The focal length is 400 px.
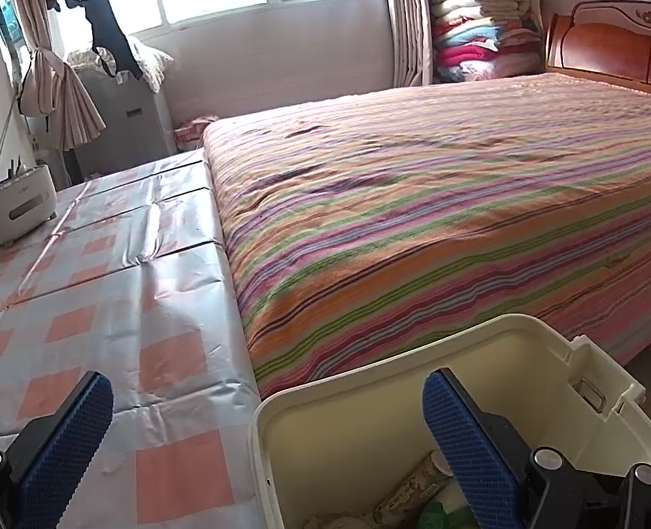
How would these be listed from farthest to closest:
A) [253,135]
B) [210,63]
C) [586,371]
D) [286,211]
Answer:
1. [210,63]
2. [253,135]
3. [286,211]
4. [586,371]

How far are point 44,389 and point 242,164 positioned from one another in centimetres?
61.7

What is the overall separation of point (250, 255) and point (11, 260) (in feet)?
1.57

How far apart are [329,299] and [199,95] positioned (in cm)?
254.8

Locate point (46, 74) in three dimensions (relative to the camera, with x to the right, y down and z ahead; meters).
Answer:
(-1.177, -0.847, 1.290)

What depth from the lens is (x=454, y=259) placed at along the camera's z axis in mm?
382

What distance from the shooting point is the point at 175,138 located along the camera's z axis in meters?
2.27

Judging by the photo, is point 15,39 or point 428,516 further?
point 15,39

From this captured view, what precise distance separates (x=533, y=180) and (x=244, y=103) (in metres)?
2.45

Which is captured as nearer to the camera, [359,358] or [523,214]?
[359,358]

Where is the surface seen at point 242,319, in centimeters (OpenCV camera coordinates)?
(-7.8, 5.2, 37.4)

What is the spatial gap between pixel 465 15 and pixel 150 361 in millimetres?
2715

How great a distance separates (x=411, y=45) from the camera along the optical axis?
2.54m

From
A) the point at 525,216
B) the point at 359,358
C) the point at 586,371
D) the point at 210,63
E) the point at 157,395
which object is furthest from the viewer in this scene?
the point at 210,63

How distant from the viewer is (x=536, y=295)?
1.412ft

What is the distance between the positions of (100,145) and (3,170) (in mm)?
863

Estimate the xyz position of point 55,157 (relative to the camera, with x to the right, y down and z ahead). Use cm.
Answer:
(-131.2, -54.4, 161.4)

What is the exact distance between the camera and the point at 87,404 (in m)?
0.09

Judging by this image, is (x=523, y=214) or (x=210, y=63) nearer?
(x=523, y=214)

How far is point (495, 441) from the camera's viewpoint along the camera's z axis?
8.1 cm

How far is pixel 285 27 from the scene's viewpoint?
2444 mm

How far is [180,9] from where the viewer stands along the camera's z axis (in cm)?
218.7

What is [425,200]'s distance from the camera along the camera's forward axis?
18.22 inches
